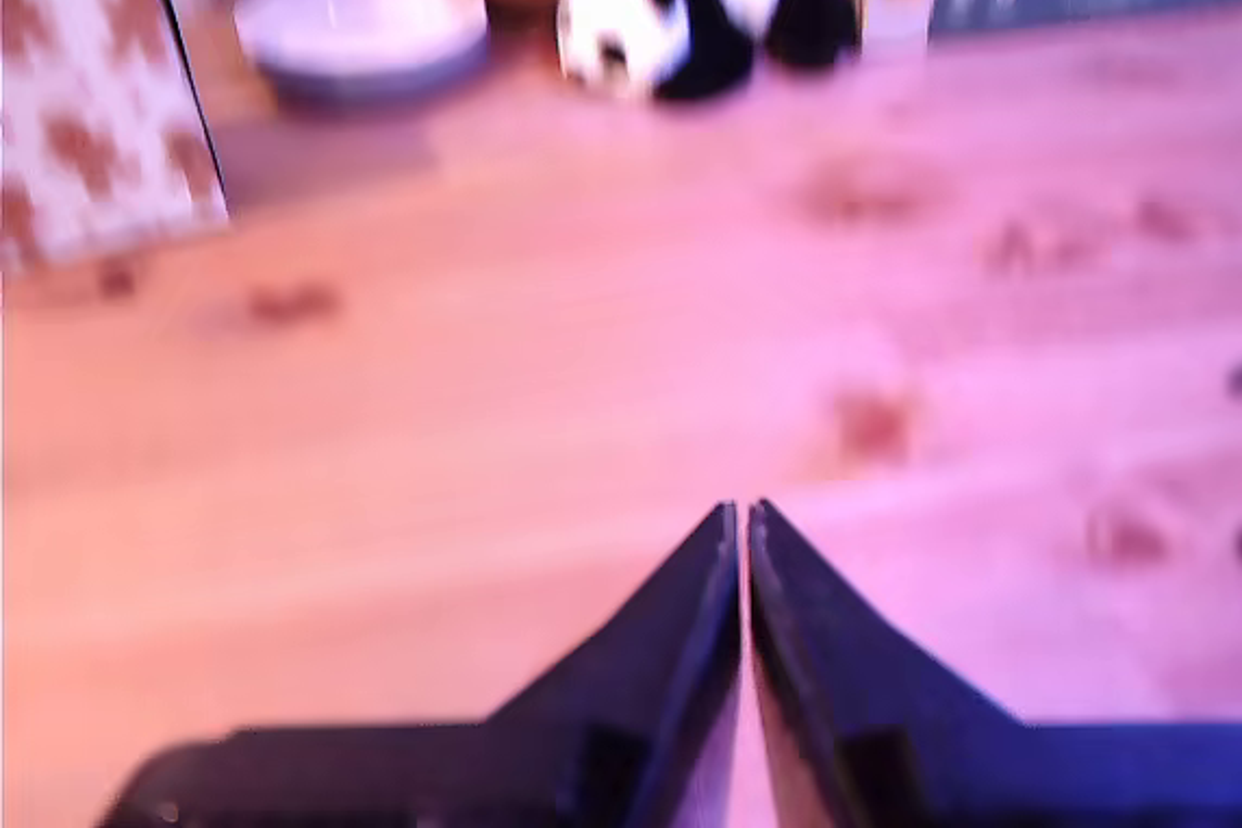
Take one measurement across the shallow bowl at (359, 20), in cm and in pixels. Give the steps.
True size ≈ 11.9 cm
Edge pixels: (240, 37), (490, 23)
Size in the image = sqrt((490 - 240)^2 + (37 - 23)^2) = 250 px
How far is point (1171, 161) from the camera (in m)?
0.46
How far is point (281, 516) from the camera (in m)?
0.29
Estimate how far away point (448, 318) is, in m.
0.36
